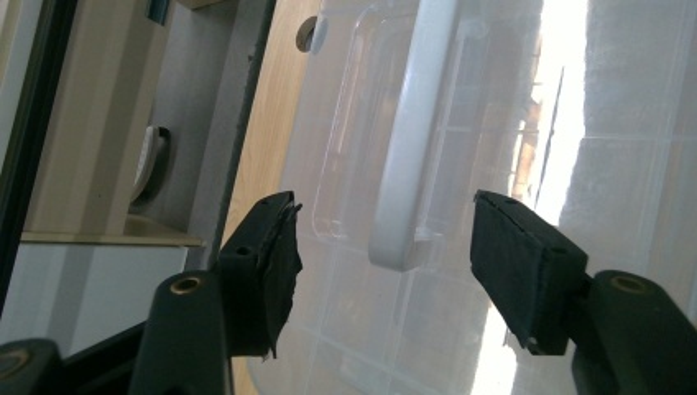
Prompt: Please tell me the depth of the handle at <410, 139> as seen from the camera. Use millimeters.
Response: 112 millimeters

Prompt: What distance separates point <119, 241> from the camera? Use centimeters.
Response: 125.7 centimeters

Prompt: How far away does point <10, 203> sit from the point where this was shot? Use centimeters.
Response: 78.1 centimeters

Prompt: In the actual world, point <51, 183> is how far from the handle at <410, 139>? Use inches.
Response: 53.7 inches

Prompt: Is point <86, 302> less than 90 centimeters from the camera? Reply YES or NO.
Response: NO

